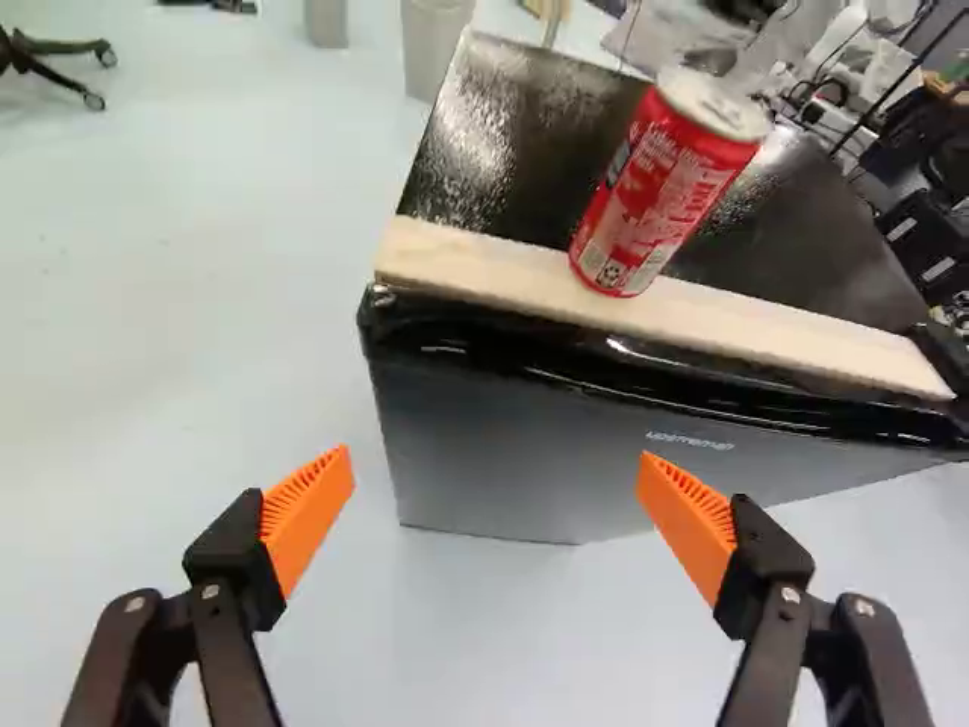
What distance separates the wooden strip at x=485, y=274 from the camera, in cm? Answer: About 23.2 centimetres.
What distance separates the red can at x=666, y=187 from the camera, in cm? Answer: About 16.7 centimetres.
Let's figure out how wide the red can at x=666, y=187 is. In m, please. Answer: About 0.054 metres.
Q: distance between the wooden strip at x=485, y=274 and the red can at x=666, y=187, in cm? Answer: Just about 11.0 centimetres.
